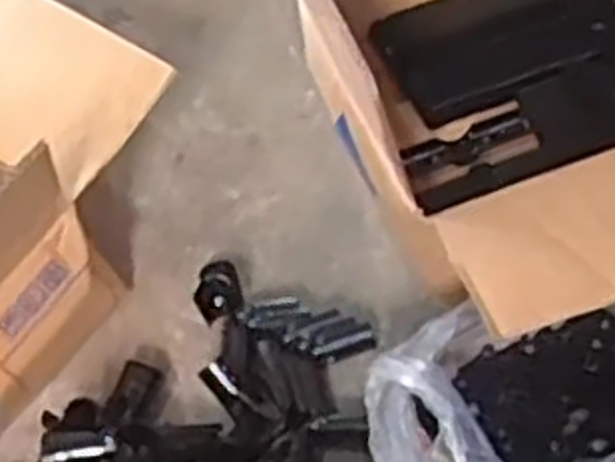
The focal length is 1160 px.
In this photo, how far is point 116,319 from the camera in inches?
40.28

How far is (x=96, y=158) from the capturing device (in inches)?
36.87

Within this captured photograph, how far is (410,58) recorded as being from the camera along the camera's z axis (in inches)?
43.08

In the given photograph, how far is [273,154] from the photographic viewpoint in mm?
1083

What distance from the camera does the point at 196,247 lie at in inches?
41.08

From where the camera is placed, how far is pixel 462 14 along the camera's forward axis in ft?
3.619

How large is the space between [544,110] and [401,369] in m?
0.326

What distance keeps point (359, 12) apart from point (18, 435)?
0.473m

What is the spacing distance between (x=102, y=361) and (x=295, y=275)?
173 millimetres

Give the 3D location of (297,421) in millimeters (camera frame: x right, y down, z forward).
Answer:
(-5, 144, 908)

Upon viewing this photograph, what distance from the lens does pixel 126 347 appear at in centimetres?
101.1

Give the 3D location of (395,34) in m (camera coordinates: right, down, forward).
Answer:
(0.085, -0.190, 1.110)

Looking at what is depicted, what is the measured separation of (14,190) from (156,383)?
8.65 inches

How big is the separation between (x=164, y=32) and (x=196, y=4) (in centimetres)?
4.4

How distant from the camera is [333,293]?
0.998m

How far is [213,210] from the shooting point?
3.479 feet

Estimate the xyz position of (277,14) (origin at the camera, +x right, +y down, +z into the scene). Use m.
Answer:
(-0.029, -0.218, 1.169)
